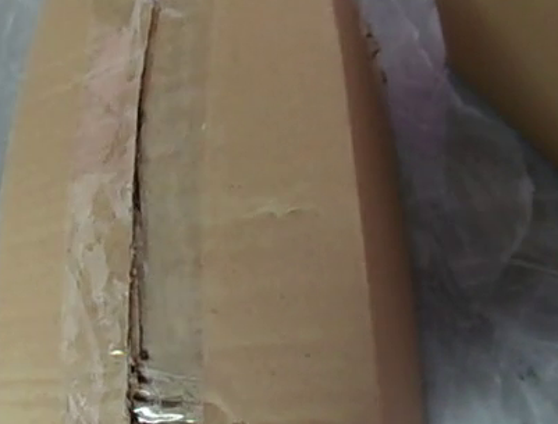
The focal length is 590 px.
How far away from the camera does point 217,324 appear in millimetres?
149

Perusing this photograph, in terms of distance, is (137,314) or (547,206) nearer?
(137,314)

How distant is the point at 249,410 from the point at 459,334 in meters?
0.181

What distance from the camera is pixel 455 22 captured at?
0.291 meters

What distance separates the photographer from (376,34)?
0.376 metres

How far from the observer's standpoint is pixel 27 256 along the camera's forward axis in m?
0.179

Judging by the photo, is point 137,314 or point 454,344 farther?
point 454,344

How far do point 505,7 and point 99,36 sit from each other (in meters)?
0.167

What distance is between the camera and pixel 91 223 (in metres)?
0.174

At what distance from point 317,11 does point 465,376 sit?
19.5 centimetres

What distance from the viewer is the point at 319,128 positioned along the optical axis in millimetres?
163

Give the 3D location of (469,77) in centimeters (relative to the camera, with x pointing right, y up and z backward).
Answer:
(11.3, 8.1, -33.1)

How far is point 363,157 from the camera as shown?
176 millimetres

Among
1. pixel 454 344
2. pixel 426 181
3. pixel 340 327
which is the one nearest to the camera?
pixel 340 327

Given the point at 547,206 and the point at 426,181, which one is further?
the point at 426,181

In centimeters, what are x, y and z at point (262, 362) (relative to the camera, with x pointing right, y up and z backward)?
(-0.4, -3.7, -14.2)

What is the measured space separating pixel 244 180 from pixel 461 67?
0.219m

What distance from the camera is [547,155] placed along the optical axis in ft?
0.984

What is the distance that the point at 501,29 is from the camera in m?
0.247

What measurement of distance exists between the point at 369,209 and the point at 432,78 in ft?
0.692

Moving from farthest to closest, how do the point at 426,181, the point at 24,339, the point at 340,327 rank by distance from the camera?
the point at 426,181 → the point at 24,339 → the point at 340,327

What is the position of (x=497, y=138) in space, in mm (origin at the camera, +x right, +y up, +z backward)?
(126, 43, -322)

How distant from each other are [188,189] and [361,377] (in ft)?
0.237
